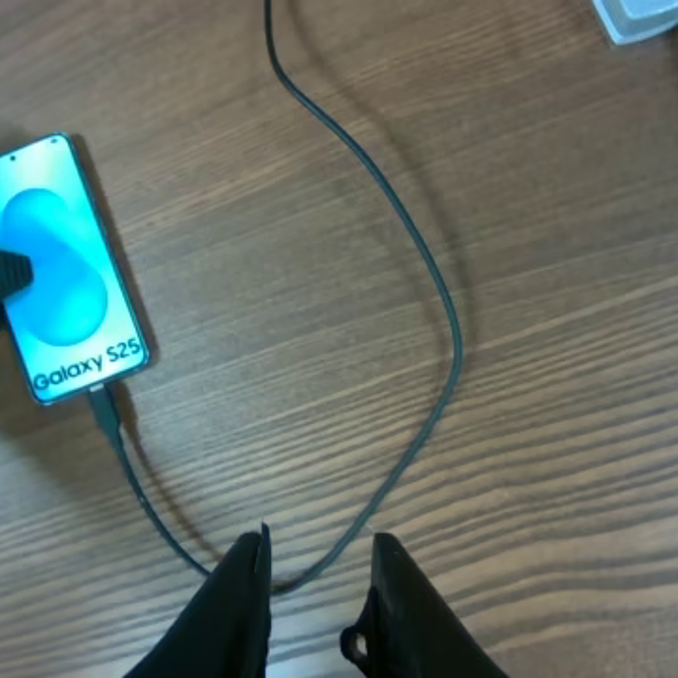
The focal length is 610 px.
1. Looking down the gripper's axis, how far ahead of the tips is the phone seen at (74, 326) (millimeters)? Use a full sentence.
Counting only the direction the gripper points, the phone seen at (74, 326) is ahead of the jaw tips by 244 millimeters.
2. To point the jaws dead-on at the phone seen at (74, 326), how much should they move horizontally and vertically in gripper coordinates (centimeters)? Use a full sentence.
To line the gripper up with the phone seen at (74, 326) in its own frame, it should move 14.0 centimeters left and 6.7 centimeters down.
